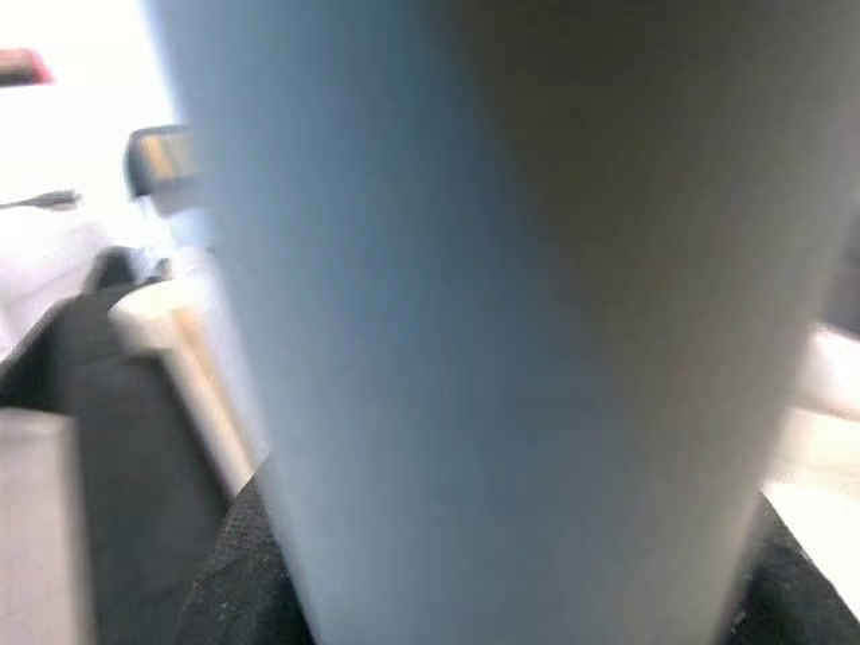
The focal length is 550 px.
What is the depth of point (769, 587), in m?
0.062
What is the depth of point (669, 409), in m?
0.051
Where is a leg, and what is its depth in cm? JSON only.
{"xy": [509, 309], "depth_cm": 4.8}
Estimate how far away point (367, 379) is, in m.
0.052
